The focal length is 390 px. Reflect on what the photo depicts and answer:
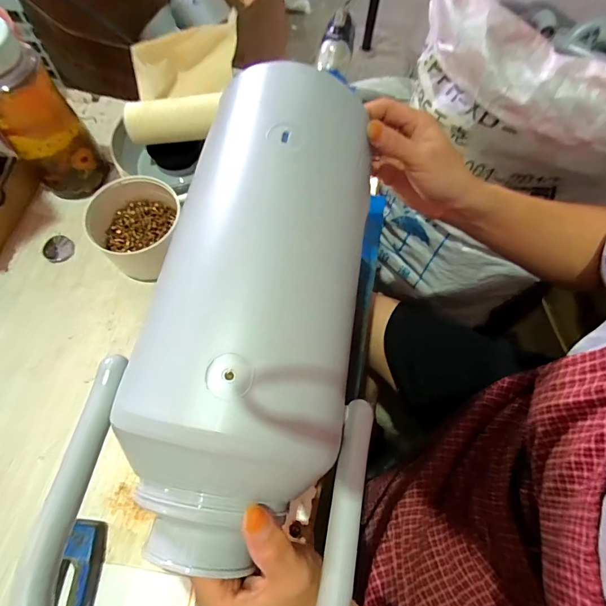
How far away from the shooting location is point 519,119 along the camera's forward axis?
41.6cm

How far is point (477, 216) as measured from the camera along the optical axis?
37.6 cm

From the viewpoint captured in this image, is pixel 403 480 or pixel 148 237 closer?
pixel 148 237

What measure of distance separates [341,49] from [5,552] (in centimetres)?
64.7

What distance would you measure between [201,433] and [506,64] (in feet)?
1.517

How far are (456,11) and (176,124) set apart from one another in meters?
0.347

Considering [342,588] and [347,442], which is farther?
[347,442]

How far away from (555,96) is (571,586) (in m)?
0.425

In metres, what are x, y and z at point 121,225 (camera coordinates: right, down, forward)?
(-0.233, -0.100, 0.495)

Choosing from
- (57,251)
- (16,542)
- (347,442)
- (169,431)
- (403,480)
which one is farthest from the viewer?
(403,480)

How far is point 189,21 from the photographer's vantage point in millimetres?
1136

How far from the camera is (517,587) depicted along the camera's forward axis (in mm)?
403

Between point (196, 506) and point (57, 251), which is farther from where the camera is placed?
point (57, 251)

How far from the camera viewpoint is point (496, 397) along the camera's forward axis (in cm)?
49.2

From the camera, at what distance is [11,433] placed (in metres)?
0.431

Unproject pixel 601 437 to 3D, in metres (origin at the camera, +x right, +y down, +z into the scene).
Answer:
(0.206, 0.092, 0.266)

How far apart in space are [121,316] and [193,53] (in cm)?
36.0

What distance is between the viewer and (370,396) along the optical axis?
0.843 m

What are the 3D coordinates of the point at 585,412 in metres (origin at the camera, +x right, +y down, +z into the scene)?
(0.214, 0.083, 0.292)

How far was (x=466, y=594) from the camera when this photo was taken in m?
0.429

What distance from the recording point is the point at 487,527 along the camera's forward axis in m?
0.430

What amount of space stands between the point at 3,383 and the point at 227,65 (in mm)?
502

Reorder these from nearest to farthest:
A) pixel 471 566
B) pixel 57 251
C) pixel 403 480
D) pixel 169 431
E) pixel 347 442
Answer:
1. pixel 169 431
2. pixel 347 442
3. pixel 471 566
4. pixel 57 251
5. pixel 403 480
